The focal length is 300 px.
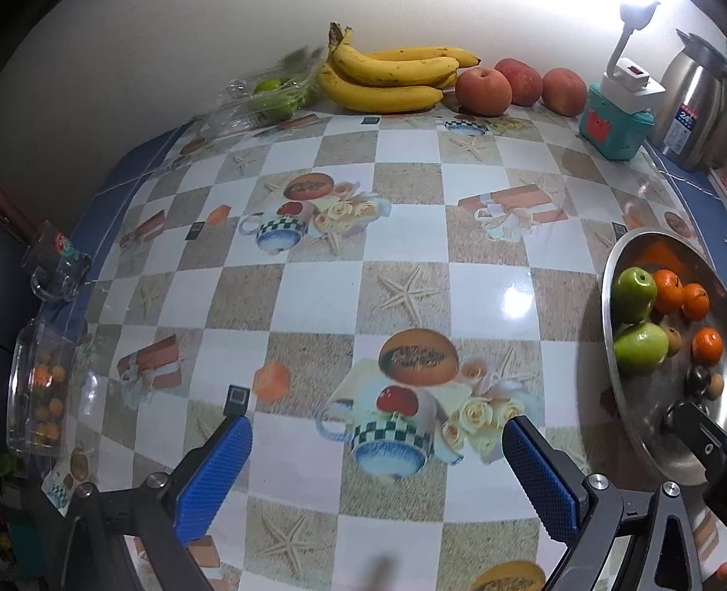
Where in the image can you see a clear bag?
[270,95]

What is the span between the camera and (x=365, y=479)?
0.165 meters

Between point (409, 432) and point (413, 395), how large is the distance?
0.96 inches

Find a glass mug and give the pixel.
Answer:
(56, 261)

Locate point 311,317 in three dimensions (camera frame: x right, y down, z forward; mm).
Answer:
(-39, 16, 224)

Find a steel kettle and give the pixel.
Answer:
(700, 112)

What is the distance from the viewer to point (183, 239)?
297 mm

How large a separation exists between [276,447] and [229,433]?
10.8cm

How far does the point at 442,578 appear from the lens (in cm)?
12.1

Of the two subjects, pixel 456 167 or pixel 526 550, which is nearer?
pixel 526 550

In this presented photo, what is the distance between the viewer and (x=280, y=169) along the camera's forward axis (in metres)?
0.315

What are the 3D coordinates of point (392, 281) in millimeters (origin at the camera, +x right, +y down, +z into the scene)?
(22, -11, 228)

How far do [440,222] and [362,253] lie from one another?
7.2cm

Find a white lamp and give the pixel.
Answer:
(630, 91)

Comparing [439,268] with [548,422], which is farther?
[439,268]

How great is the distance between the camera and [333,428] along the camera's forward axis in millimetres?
183

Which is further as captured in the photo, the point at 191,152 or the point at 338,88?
the point at 191,152

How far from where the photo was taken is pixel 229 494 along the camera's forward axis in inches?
6.61

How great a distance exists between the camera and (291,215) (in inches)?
10.93

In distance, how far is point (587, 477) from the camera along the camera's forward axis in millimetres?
58

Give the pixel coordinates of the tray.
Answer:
(616,354)

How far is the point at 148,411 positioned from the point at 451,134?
0.419 meters
